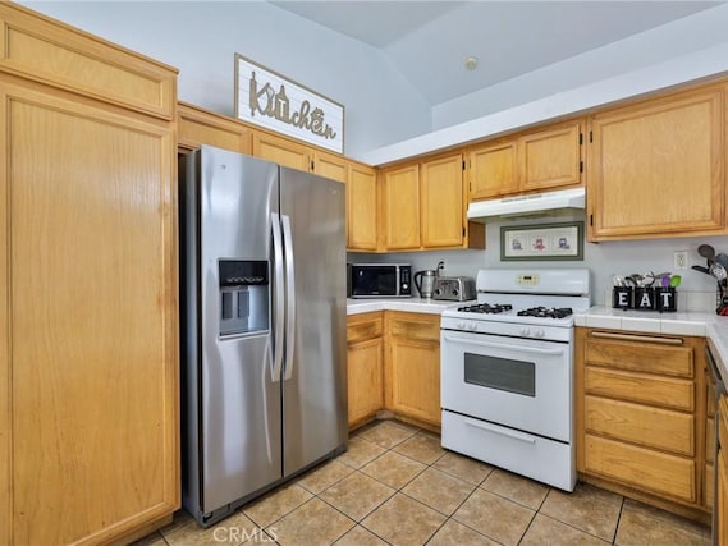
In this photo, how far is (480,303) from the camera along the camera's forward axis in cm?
261

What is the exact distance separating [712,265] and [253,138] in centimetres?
275

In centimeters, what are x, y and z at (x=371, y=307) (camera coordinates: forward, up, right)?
(263, -26, 6)

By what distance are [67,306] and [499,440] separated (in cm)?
219

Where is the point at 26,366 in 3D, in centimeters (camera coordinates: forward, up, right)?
(128, -32, -117)

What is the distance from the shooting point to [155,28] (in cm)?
219

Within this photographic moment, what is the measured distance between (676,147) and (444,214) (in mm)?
1437

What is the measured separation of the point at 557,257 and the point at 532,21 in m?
1.84

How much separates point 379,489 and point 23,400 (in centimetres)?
160

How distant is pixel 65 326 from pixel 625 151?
284 centimetres

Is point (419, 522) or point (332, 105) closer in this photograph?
point (419, 522)

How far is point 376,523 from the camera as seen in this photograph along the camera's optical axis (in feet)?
5.45

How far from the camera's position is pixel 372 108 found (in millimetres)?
3497

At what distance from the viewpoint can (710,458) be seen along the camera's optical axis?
5.02ft

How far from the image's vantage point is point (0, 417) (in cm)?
123

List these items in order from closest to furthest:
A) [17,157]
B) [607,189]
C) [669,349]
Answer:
[17,157]
[669,349]
[607,189]

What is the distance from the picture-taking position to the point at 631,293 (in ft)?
6.69

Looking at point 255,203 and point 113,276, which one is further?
point 255,203

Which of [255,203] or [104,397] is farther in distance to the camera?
[255,203]

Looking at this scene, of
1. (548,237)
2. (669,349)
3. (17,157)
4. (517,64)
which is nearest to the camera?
(17,157)

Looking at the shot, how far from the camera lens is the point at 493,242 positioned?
281 cm

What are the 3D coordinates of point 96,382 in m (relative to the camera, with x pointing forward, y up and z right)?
(1.42, -0.43, -1.04)

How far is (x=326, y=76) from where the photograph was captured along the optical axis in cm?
310
